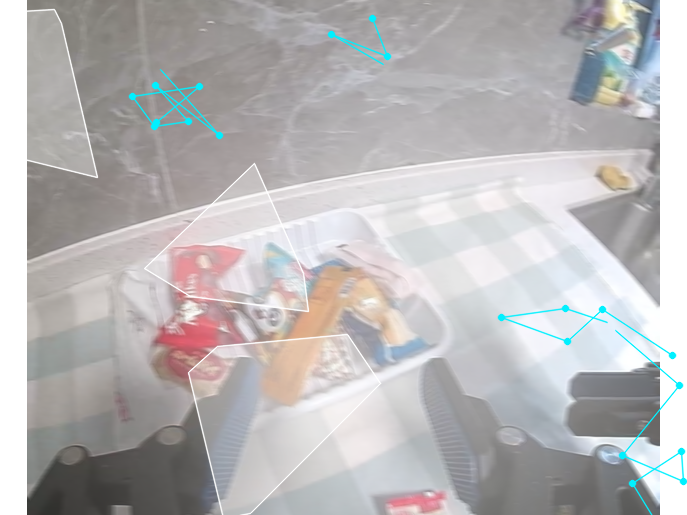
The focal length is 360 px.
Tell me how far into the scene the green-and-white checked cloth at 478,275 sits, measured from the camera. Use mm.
about 407 millimetres

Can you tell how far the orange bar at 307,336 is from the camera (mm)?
about 277 millimetres

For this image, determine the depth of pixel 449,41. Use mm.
about 345 millimetres

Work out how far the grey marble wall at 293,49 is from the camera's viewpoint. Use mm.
about 288 millimetres

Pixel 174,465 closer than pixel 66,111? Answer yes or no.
yes

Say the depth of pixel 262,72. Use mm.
about 291 millimetres

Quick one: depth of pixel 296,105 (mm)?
about 332 millimetres

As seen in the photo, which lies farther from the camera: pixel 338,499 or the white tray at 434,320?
the white tray at 434,320

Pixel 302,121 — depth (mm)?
about 347 millimetres

